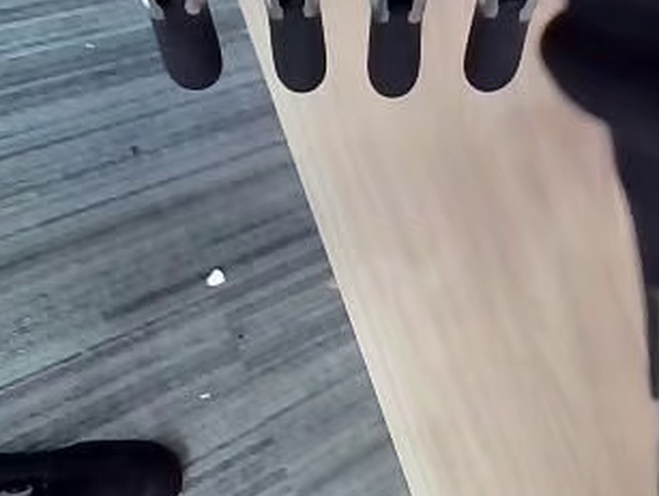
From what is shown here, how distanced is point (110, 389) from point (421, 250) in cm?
31.5

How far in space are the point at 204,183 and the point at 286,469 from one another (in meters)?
0.296

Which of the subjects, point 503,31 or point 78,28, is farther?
point 78,28

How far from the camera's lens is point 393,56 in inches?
6.24

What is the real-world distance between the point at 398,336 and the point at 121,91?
13.65 inches

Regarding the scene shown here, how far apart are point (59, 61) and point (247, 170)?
19.1 cm

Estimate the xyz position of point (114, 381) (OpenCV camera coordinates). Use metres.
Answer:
(-0.190, 0.117, 0.607)

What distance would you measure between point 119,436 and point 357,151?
1.104ft

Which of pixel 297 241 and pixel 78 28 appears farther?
pixel 297 241

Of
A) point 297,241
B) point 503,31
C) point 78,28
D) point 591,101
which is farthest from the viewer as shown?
point 297,241

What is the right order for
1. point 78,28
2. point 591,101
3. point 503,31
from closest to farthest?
1. point 591,101
2. point 503,31
3. point 78,28

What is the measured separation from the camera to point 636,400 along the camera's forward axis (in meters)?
0.767

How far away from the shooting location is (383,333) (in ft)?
2.118

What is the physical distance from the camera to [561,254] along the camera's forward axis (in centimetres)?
71.4

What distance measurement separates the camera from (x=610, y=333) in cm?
74.7

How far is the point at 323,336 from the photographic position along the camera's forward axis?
0.682m

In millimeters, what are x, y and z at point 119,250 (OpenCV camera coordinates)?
(-188, 0, 604)

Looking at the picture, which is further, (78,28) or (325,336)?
(325,336)

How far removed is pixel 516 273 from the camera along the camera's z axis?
69.1 cm

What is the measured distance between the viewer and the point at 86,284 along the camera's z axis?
0.595 m

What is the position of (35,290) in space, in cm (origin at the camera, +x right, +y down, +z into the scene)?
(-24.9, 3.5, 58.0)

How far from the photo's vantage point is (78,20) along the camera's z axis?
1.910 ft

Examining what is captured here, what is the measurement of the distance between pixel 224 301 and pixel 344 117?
212 mm
